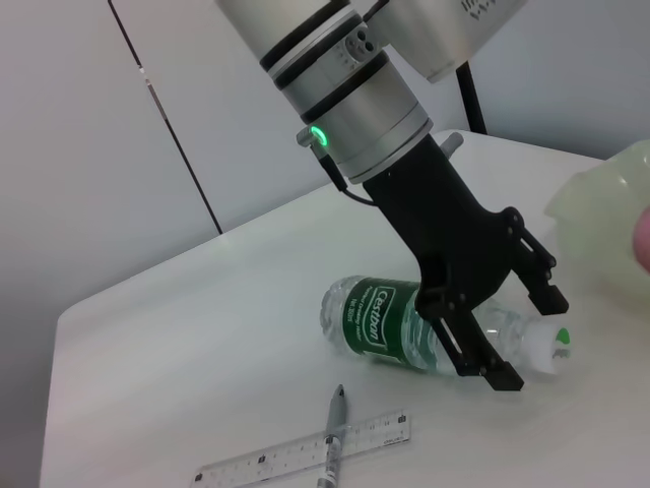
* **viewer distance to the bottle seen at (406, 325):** 16.1 inches
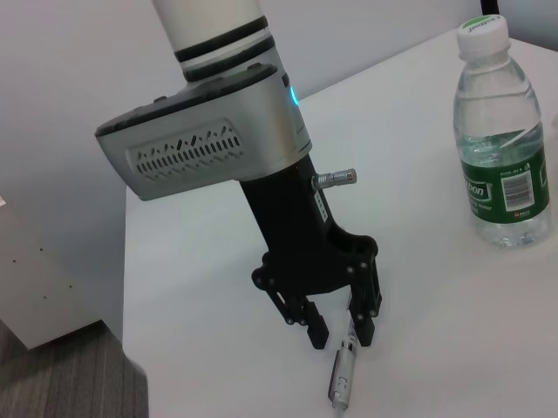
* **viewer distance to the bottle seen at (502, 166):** 14.9 inches
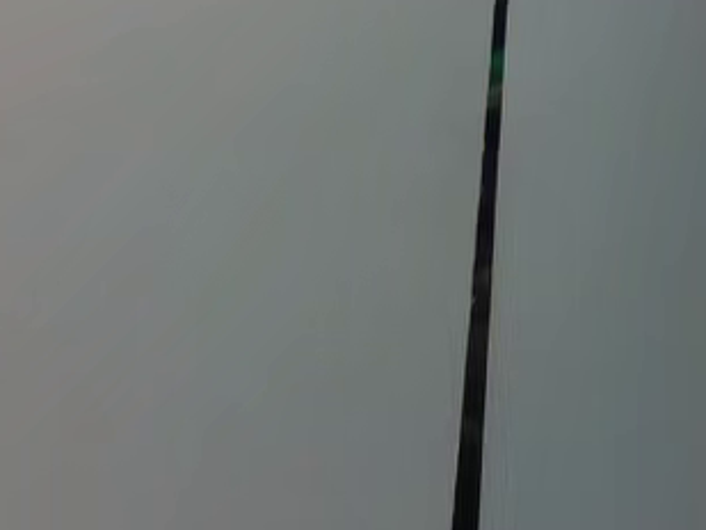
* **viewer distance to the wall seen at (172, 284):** 30.5 inches
